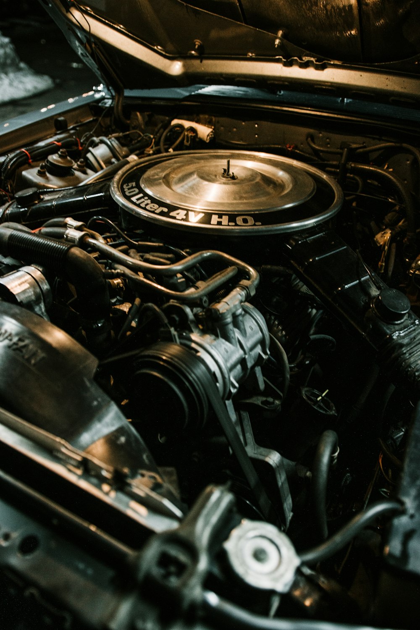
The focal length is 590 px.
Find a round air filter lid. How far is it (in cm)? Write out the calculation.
Position in the image: (226, 191)
Opposite edges: (111, 187), (341, 197)
Size in pixels = √((341 − 111)² + (197 − 187)²) = 230 px
True size ≈ 42.0 cm
Depth = focal length × true size ÷ size in pixels = 590 × 42.0 ÷ 230 = 107.7 cm
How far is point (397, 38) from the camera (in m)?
1.210
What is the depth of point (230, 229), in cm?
91.8
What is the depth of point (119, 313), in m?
0.928
